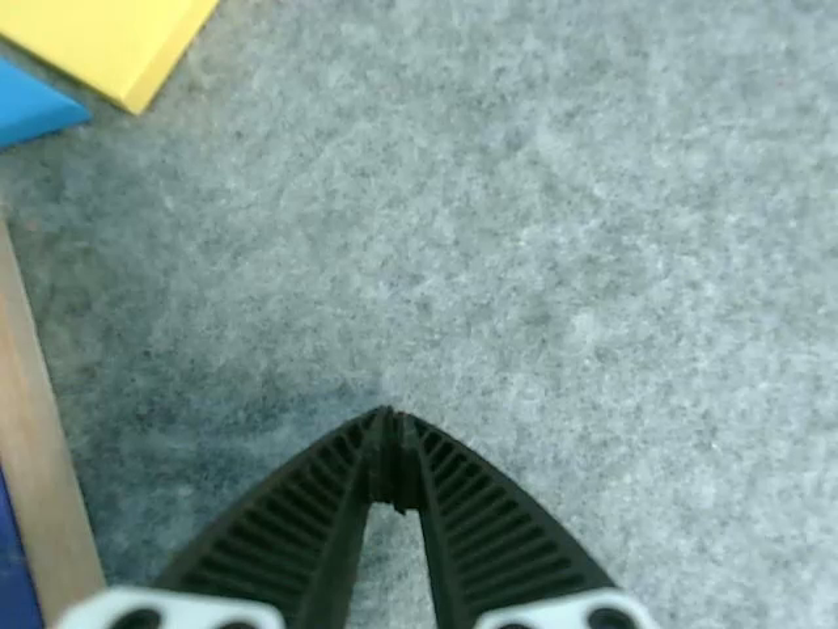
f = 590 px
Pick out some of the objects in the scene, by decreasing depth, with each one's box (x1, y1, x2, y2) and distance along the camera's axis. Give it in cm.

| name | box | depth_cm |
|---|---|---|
| yellow block | [0, 0, 219, 114] | 14.3 |
| blue block | [0, 59, 90, 149] | 13.9 |

